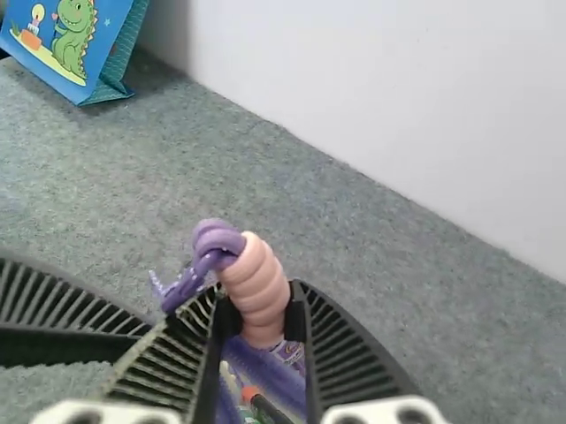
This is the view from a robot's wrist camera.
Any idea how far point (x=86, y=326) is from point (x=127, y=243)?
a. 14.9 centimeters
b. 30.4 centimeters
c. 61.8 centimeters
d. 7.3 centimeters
b.
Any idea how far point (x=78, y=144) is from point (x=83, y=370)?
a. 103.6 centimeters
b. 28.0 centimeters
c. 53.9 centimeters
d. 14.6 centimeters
b.
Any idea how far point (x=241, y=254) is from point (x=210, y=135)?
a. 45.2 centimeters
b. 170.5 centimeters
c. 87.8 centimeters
a.
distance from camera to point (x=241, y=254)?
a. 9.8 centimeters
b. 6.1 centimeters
a.
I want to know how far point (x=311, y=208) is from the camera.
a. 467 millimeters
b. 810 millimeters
a.
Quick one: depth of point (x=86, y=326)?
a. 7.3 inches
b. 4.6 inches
b.
